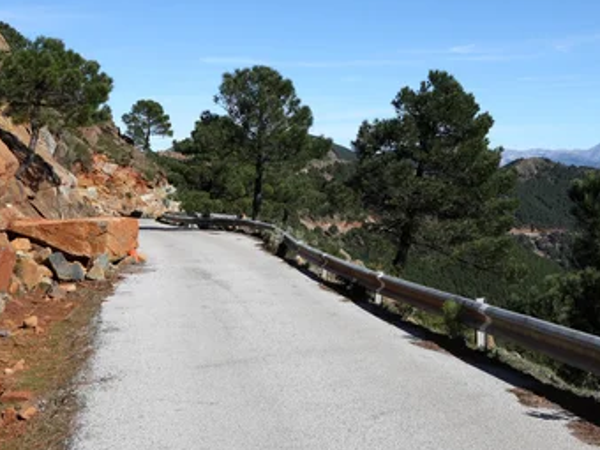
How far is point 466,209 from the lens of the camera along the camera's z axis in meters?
28.2

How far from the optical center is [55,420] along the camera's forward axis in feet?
24.0

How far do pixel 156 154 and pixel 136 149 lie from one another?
7.25m

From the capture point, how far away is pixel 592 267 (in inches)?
760

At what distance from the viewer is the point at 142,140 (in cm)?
7175

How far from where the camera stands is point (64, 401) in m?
7.94

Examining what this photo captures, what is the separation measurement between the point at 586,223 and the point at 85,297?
1386cm

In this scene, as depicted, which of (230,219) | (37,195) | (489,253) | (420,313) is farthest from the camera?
(230,219)

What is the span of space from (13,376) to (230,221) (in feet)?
88.8

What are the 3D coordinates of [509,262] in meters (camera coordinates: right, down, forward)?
(8.15, 1.45, 27.58)

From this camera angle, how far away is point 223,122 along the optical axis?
3692 centimetres

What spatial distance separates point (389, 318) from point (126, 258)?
941cm

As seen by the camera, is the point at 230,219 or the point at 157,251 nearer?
the point at 157,251

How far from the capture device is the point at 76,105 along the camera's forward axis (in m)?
23.0

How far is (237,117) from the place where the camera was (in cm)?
3708

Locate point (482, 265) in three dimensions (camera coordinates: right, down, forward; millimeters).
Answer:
(7127, 1589, 27713)

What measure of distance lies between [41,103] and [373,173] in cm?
1221

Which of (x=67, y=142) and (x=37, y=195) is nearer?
(x=37, y=195)

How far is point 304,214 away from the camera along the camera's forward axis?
140 feet

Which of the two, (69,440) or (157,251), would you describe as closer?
(69,440)

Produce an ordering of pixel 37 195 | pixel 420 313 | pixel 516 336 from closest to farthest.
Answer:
pixel 516 336, pixel 420 313, pixel 37 195

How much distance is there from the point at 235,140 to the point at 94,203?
7.54 meters

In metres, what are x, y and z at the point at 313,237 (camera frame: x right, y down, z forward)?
(0.48, 0.41, 24.85)
